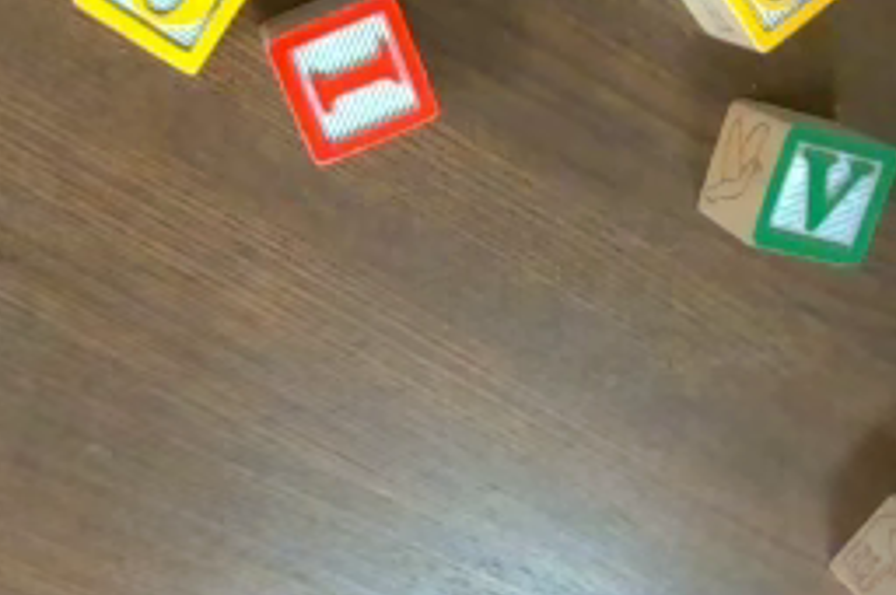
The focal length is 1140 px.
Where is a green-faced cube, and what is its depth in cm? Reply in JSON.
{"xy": [799, 183], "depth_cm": 26.3}
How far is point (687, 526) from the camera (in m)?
0.323
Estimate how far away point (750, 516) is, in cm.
32.4
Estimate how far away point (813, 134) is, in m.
0.260
